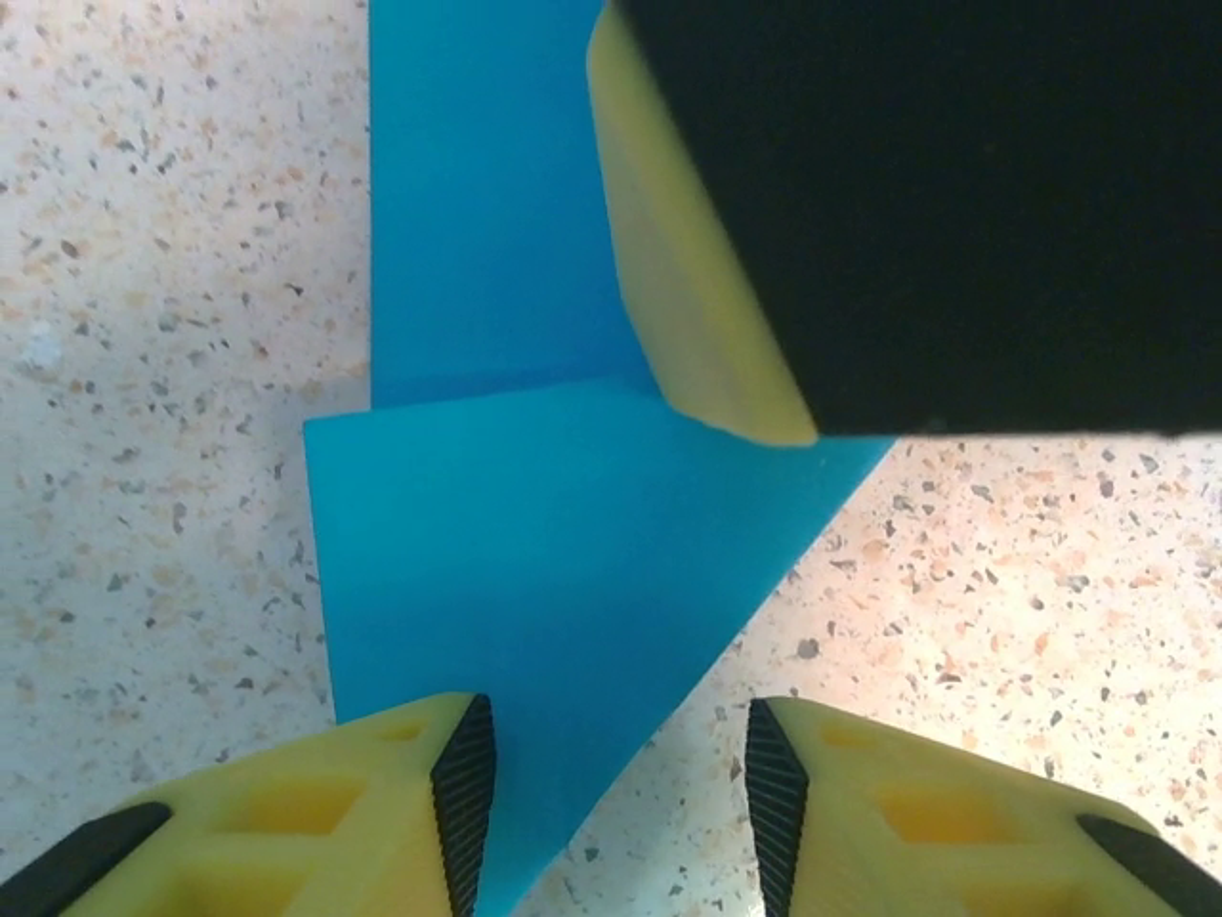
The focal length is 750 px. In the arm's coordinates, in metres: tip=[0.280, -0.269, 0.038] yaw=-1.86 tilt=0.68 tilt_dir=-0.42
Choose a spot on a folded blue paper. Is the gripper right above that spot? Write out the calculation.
Folded blue paper: at (535, 554)
Going straight down, the gripper lands at: (606, 707)
Offset right in the image: about -0.012 m
Offset up in the image: about 0.023 m
Image right, in the arm's axes = (cos(yaw), sin(yaw)) = (cos(-1.86), sin(-1.86)) = (-0.285, -0.958)
Image up, in the arm's axes = (-sin(yaw), cos(yaw)) = (0.958, -0.285)
Move = offset right * image right + offset up * image up = -0.012 * (-0.285, -0.958) + 0.023 * (0.958, -0.285) = (0.025, 0.005) m
New position = tip + move = (0.280, -0.269) + (0.025, 0.005) = (0.305, -0.264) m
Length of the move = sqrt(0.025^2 + 0.005^2) = 0.025 m
Lined up (within 0.02 m)? 0.025 >= 0.02, so no
